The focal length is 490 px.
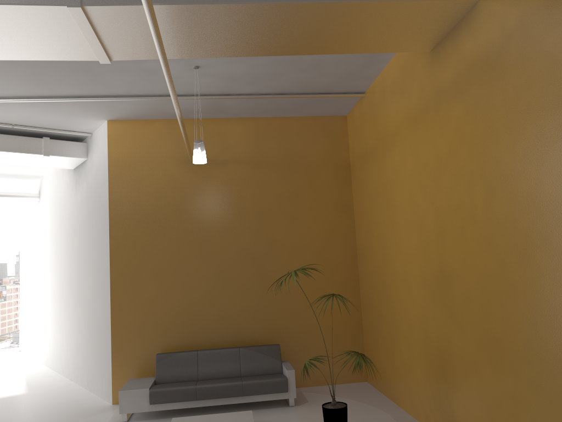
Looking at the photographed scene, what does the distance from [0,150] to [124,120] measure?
6.95ft

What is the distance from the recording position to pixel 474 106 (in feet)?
14.1

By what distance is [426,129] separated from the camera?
5.28m

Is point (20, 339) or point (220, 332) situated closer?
point (220, 332)

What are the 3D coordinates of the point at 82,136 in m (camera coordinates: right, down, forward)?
(-3.61, -1.35, 8.82)

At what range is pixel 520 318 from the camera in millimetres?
3758

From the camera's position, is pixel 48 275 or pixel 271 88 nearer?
pixel 271 88

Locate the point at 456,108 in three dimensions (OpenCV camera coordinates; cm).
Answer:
(166, -97, 460)

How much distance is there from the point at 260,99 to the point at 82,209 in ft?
13.5

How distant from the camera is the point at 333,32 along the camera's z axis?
4503 millimetres

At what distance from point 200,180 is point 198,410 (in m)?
3.53

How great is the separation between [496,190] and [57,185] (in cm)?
944

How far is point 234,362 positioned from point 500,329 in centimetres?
435

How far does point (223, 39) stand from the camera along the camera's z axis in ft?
14.7

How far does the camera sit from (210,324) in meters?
7.79

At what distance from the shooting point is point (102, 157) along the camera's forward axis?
26.7 ft

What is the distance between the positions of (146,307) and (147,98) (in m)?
3.23

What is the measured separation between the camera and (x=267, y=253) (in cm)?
804

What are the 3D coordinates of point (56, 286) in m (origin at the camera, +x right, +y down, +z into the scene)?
(-4.86, 1.64, 10.55)

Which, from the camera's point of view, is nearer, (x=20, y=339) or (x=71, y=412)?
(x=71, y=412)

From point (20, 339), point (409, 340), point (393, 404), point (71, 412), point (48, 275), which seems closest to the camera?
point (409, 340)

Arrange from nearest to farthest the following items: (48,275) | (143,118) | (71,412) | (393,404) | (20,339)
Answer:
(393,404), (71,412), (143,118), (48,275), (20,339)

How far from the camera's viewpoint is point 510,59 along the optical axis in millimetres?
3738
